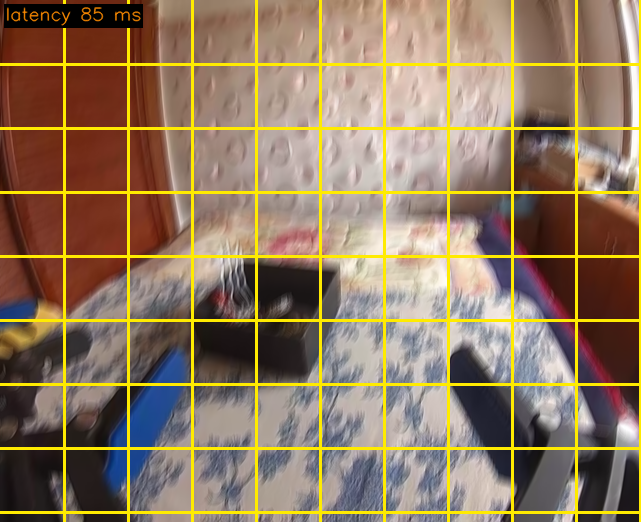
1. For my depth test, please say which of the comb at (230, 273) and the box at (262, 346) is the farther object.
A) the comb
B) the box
A) the comb
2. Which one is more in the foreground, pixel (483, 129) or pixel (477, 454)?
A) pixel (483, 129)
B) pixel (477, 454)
B) pixel (477, 454)
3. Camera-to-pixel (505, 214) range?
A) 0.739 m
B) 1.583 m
B) 1.583 m
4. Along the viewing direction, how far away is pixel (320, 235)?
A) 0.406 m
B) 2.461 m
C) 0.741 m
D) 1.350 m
D) 1.350 m
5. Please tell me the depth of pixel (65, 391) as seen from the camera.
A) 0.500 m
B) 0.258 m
B) 0.258 m
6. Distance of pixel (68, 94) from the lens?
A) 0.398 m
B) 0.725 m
B) 0.725 m
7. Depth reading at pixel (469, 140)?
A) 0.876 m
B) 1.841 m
B) 1.841 m
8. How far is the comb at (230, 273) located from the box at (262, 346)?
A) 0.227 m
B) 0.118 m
B) 0.118 m
